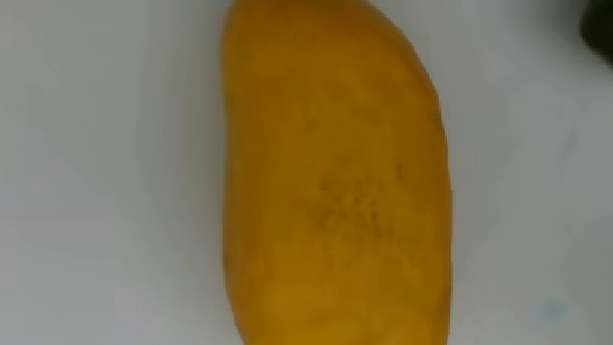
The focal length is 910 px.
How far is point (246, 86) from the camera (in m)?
0.230
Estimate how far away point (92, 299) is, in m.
0.267
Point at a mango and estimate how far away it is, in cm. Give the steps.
Location: (336, 204)
Edges: (223, 207), (449, 206)
Span in pixels = √((449 − 223)² + (207 − 206)²) = 226 px
Physical span ≈ 6.0 cm
Distance = focal length × physical span / span in pixels = 910 × 6.0 / 226 = 24.2 cm
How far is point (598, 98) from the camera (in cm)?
28.4
